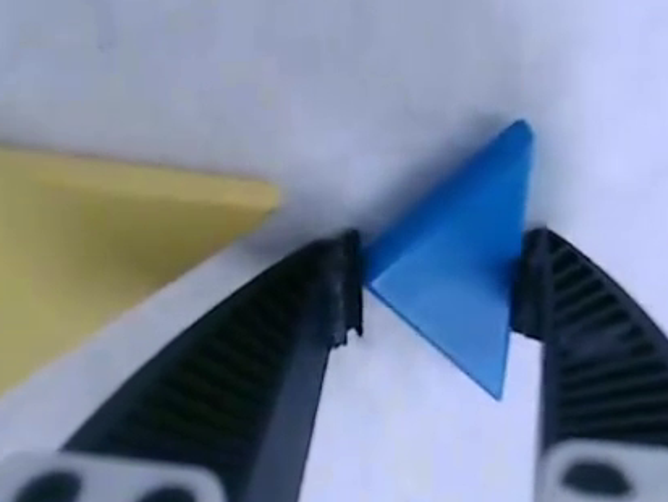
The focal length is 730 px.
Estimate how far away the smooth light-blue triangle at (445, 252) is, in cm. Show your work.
True size: about 2.3 cm
Edges: (371, 243), (516, 261)
Size in the image = sqrt((516 - 371)^2 + (261 - 243)^2) = 146 px
Depth = focal length * true size / size in the image = 730 * 2.3 / 146 = 11.5 cm
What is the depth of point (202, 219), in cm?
10.9
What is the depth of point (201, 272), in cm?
11.7
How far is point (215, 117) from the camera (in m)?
0.105
